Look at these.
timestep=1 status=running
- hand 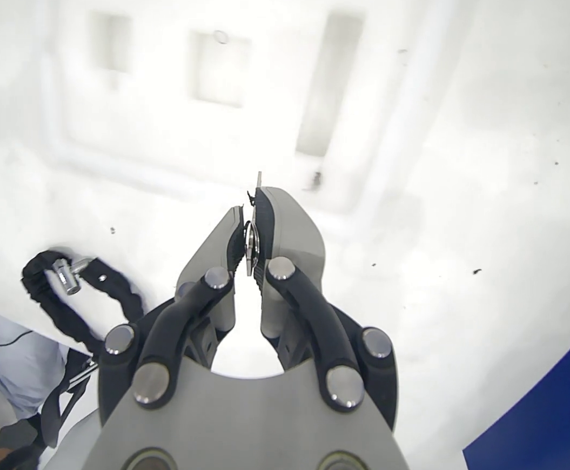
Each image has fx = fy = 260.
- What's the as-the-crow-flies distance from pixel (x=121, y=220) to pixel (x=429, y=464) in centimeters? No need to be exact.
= 58
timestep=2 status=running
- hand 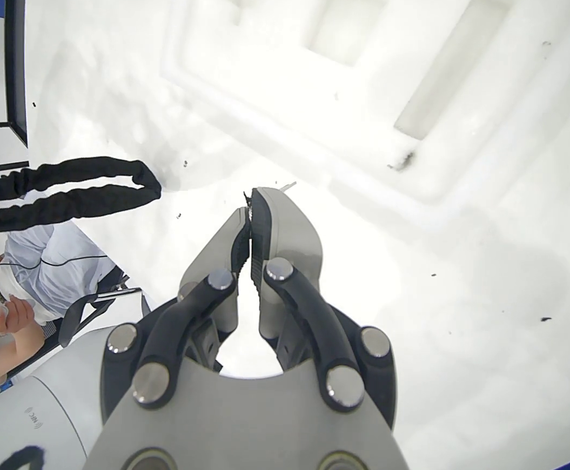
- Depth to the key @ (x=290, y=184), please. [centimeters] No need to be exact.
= 27
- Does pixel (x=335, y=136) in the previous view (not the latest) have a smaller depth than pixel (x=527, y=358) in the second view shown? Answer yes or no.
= yes
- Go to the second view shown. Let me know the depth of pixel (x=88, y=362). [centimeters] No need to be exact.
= 47
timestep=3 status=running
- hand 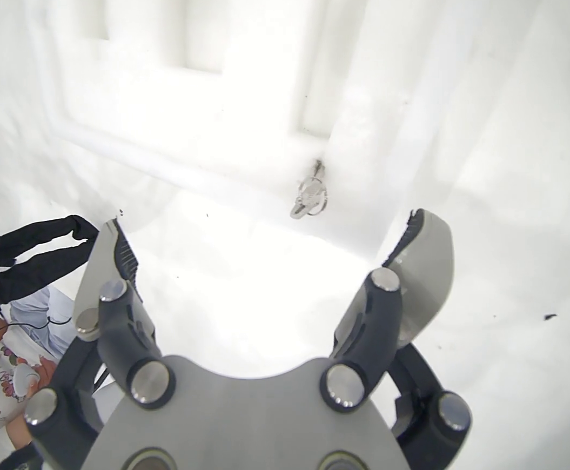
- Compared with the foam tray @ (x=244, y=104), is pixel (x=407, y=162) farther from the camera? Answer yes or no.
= no
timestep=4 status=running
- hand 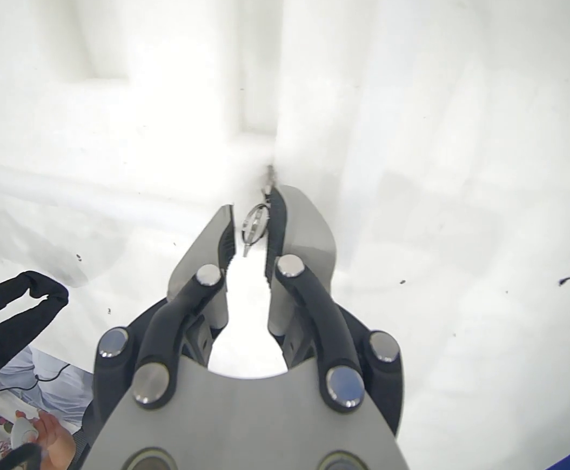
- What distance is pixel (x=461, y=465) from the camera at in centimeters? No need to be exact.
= 32
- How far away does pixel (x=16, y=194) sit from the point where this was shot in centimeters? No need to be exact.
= 23
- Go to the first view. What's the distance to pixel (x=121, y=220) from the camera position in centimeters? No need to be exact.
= 29
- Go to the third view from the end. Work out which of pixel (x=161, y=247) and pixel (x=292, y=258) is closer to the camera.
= pixel (x=292, y=258)
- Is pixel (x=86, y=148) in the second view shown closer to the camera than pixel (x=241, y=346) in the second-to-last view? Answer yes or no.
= no
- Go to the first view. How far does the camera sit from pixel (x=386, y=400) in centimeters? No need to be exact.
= 7
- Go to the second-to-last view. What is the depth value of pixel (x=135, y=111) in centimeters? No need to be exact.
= 18
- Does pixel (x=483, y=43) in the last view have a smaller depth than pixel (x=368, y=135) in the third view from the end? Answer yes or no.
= yes
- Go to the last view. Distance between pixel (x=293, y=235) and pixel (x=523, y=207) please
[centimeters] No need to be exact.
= 13
